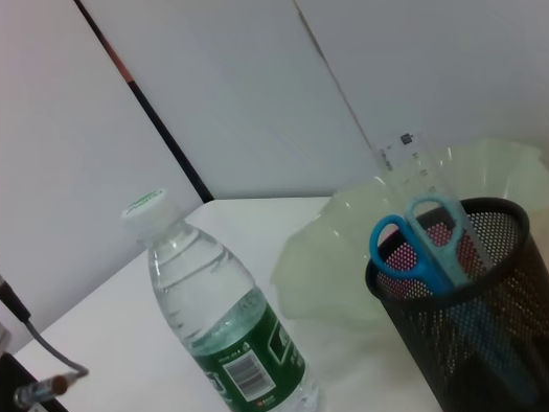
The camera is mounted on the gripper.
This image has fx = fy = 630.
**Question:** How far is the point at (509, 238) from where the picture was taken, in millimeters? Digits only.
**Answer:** 321

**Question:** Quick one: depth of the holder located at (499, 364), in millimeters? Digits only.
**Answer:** 295

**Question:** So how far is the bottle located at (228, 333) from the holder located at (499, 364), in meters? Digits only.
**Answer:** 0.155

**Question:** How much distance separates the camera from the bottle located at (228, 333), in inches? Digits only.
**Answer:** 14.8

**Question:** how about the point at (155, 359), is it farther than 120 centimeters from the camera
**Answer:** no

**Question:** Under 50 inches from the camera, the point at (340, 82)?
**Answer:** yes

